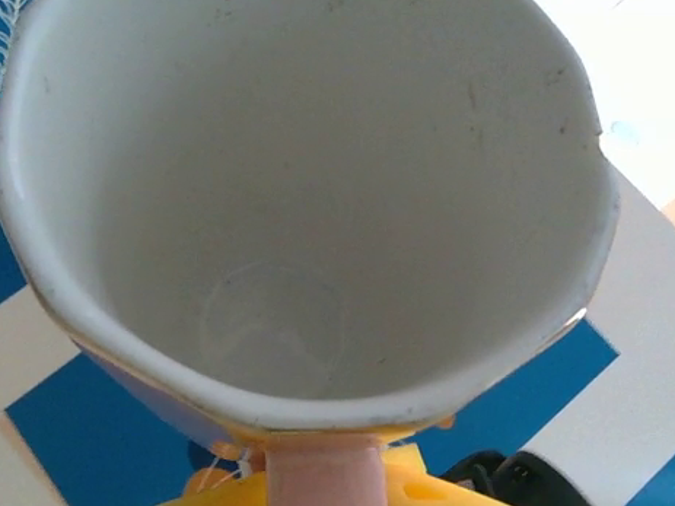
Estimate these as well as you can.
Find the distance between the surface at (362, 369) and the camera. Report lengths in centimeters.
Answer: 14.4
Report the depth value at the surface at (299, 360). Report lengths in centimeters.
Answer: 15.1
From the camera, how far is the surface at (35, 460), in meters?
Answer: 0.626
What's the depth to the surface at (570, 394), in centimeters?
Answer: 68.7
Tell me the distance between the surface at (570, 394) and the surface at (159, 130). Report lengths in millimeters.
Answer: 684
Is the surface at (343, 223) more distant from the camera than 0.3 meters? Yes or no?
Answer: no
